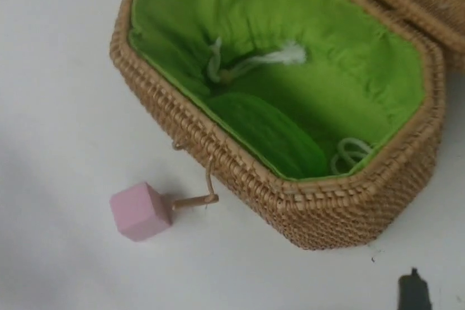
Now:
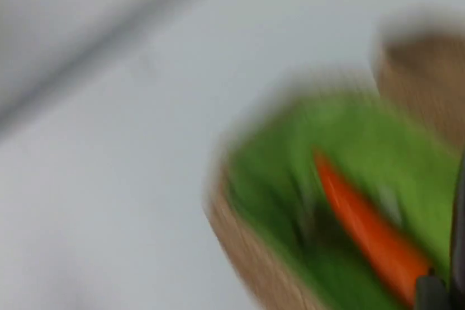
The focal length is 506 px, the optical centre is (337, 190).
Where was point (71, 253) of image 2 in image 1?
out of view
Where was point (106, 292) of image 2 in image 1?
[23, 141]
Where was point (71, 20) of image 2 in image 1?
out of view
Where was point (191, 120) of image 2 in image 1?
out of view
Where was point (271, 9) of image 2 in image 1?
out of view
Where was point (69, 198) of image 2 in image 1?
out of view
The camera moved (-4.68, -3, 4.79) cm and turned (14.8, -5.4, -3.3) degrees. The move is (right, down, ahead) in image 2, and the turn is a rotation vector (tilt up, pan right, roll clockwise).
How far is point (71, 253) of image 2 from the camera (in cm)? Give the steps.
In image 1: out of view, so can't triangulate
Depth ≈ 56.1 cm
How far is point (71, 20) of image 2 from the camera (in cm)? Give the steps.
In image 1: out of view, so can't triangulate
Depth ≈ 81.1 cm
